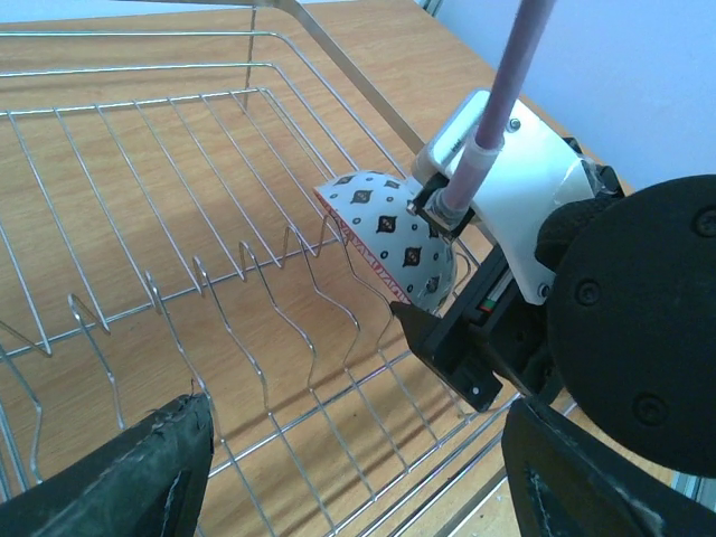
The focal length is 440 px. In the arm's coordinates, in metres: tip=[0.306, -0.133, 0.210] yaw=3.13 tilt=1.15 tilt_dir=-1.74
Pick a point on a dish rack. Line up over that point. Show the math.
Dish rack: pixel (175, 263)
Where the gripper would land: (235, 534)
Offset right in the image ≈ -0.077 m
Offset up in the image ≈ 0.170 m
Image right, in the arm's axes = (cos(yaw), sin(yaw)) = (cos(3.13), sin(3.13)) = (-1.000, 0.012)
Image up, in the arm's axes = (-sin(yaw), cos(yaw)) = (-0.012, -1.000)
Move = offset right · image right + offset up · image up = -0.077 · (-1.000, 0.012) + 0.170 · (-0.012, -1.000) = (0.075, -0.171) m
Goal = tip + move = (0.306, -0.133) + (0.075, -0.171) = (0.381, -0.304) m
Length of the move = √(0.075² + (-0.171)²) = 0.187 m
Lined up before the move (within 0.02 m)? 0.187 ≥ 0.02, so no
